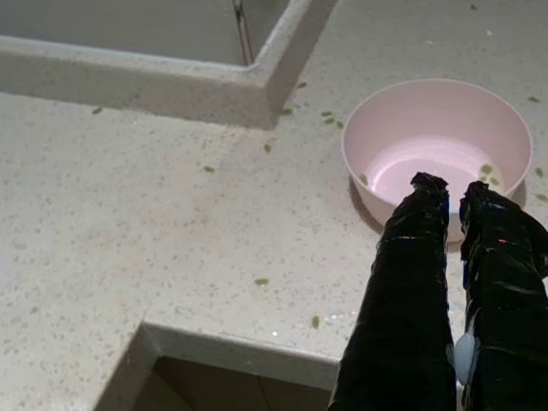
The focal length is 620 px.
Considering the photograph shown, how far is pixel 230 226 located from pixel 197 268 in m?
0.038

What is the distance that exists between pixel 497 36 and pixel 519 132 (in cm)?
18.2

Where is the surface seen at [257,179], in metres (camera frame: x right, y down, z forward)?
(-0.010, -0.018, 0.446)

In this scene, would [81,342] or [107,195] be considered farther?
[107,195]

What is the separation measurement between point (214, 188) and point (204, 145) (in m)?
0.045

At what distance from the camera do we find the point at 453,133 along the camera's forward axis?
0.442 meters

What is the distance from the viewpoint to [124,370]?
0.370 m

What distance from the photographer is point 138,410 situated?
1.288 feet

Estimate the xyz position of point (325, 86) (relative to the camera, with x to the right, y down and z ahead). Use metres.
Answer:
(0.044, -0.097, 0.514)

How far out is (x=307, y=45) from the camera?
535mm

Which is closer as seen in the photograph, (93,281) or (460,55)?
(93,281)

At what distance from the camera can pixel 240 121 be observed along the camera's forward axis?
0.481 meters

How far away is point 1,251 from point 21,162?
8.2 centimetres

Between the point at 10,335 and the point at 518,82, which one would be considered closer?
the point at 10,335

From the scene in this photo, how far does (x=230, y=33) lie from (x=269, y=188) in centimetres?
11.0

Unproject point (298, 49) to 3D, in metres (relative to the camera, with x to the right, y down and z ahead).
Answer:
(0.022, -0.126, 0.516)

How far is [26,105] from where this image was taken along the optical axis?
530 mm

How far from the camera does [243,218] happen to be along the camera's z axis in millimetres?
425

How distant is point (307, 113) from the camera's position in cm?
49.1

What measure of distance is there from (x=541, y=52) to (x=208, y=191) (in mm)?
315

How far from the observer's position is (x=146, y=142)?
19.01 inches
